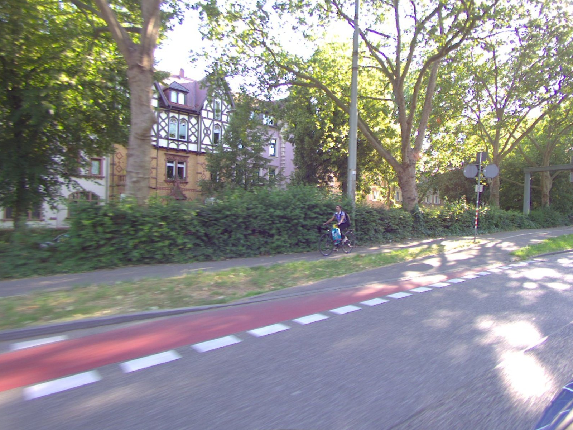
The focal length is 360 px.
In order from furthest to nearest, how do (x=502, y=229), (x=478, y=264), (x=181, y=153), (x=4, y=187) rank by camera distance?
(x=181, y=153) → (x=502, y=229) → (x=4, y=187) → (x=478, y=264)

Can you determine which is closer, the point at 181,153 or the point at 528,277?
the point at 528,277

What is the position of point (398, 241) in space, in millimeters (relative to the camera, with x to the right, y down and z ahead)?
(4657, 1059, 14821)

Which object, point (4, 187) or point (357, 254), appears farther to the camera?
point (4, 187)

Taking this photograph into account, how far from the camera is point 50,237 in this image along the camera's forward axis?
320 inches

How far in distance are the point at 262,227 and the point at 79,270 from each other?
5.33 meters

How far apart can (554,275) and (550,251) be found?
5.54 meters

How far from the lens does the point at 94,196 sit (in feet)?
27.0

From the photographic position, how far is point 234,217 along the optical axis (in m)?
10.3

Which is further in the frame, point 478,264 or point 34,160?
point 34,160

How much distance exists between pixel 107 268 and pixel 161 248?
130 centimetres

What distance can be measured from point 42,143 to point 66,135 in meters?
1.19

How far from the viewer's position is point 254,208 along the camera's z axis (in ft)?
35.2

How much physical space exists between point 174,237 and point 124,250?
122 centimetres

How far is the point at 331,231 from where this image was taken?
36.7 ft

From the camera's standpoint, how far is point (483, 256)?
11.4m

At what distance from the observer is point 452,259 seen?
10.7 m

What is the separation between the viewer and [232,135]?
2422 cm

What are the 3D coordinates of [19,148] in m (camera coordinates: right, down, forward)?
(-11.06, -2.63, 14.75)

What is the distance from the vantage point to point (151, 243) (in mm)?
8853

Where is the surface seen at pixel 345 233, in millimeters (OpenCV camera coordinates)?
(1907, 561, 11483)

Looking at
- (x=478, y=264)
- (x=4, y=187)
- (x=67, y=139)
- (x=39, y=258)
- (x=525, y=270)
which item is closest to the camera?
(x=39, y=258)

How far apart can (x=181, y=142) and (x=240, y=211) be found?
27018 mm
